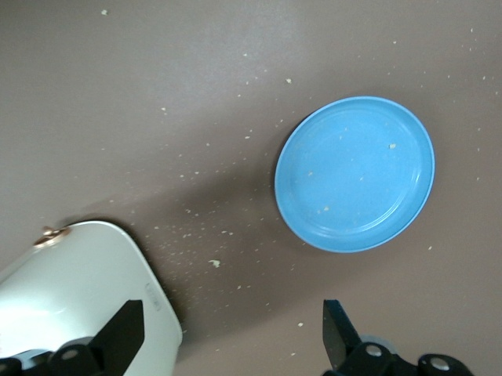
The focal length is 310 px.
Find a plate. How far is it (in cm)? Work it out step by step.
Pixel: (354, 171)
Opposite edges: (275, 174), (433, 174)
Size in the image = 433 − 275 = 158 px
Actual size ≈ 19.8 cm
Depth = focal length × actual size ÷ size in the image = 310 × 19.8 ÷ 158 = 38.8 cm
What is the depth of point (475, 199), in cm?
41.8
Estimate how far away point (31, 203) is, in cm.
37.3
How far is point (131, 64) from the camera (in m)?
0.33
